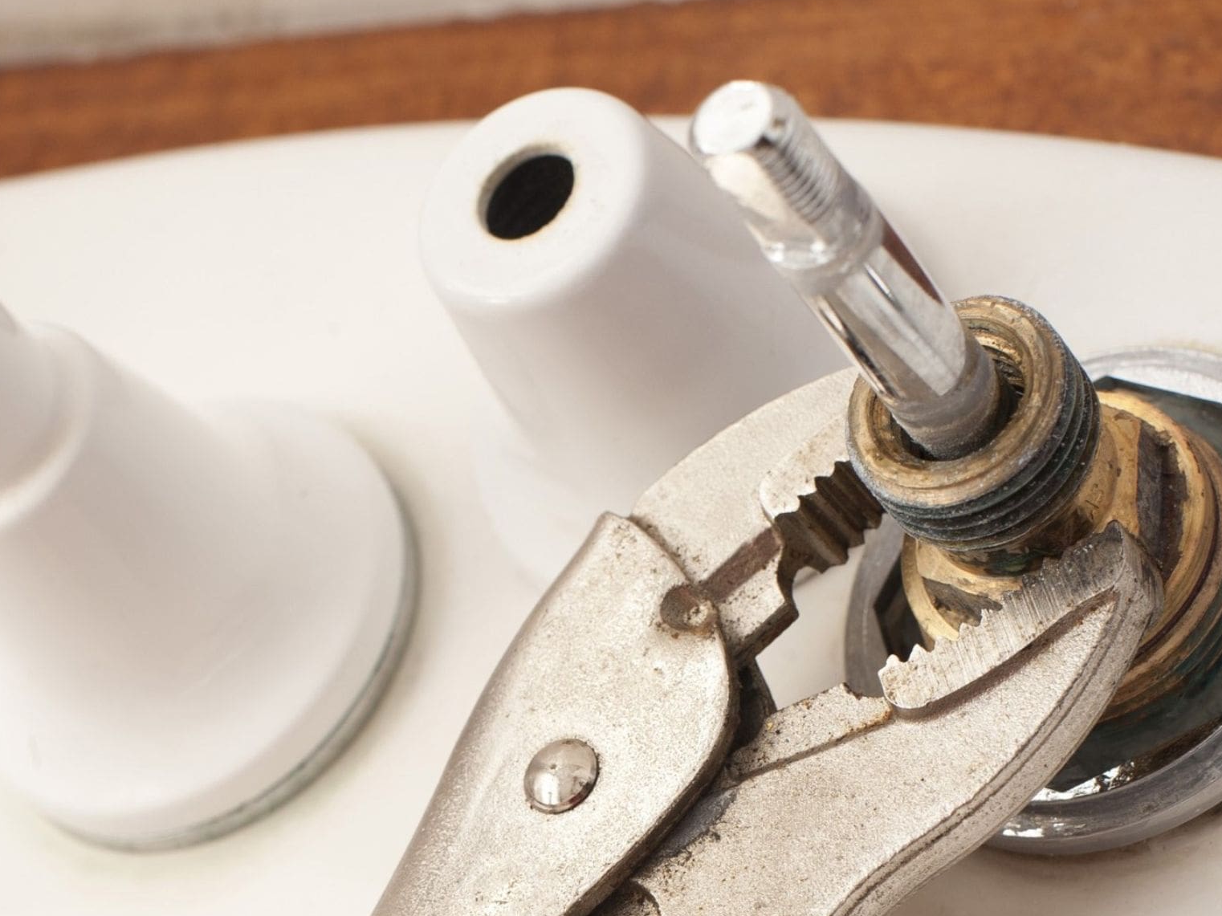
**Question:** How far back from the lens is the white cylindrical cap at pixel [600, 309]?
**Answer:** Around 34.1 centimeters

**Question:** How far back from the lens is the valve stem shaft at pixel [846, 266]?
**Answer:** Around 27.6 centimeters

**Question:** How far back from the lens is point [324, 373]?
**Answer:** Around 41.7 centimeters

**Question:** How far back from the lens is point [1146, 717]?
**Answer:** Around 32.8 centimeters

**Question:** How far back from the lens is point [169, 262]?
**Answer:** Around 44.0 centimeters

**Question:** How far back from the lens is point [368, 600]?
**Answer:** Around 38.6 centimeters

